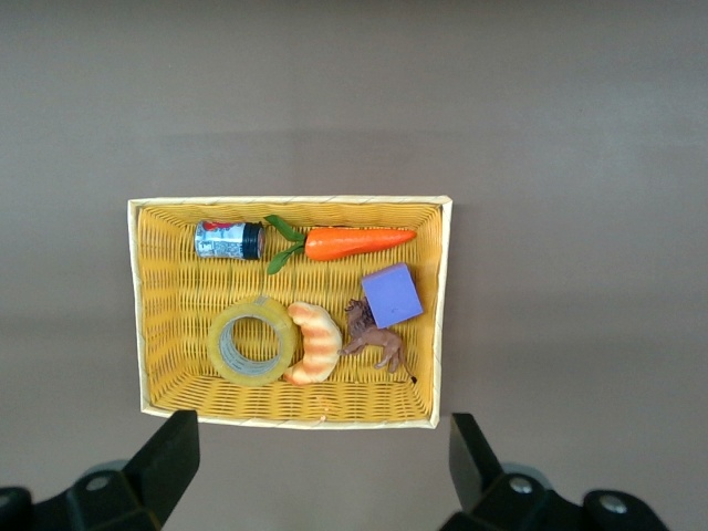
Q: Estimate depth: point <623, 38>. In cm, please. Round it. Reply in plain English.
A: Its depth is about 54 cm.
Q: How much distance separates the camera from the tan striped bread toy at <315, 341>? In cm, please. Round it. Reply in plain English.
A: About 56 cm.
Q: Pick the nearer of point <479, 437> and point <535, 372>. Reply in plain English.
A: Going with point <479, 437>.
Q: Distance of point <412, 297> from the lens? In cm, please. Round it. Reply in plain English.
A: Depth: 52 cm.
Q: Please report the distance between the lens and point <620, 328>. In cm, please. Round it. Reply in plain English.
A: Estimated at 58 cm.
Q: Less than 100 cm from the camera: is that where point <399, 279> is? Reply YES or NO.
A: YES.
